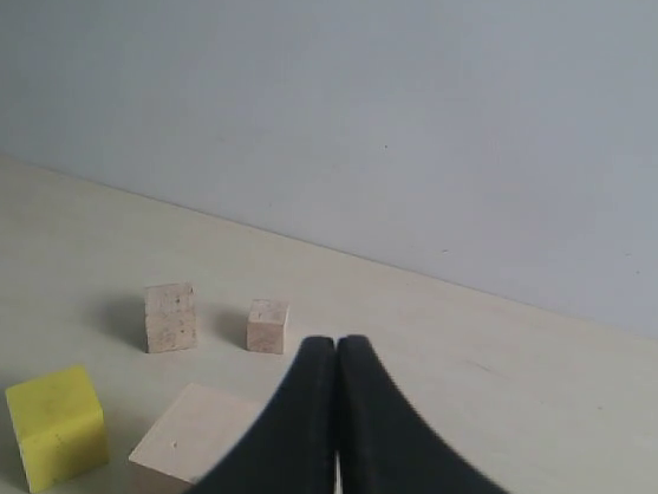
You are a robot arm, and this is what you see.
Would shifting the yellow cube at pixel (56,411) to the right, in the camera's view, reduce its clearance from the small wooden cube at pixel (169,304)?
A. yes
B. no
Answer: A. yes
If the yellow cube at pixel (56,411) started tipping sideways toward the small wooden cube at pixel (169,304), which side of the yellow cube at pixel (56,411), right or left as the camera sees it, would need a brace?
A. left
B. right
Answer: B. right
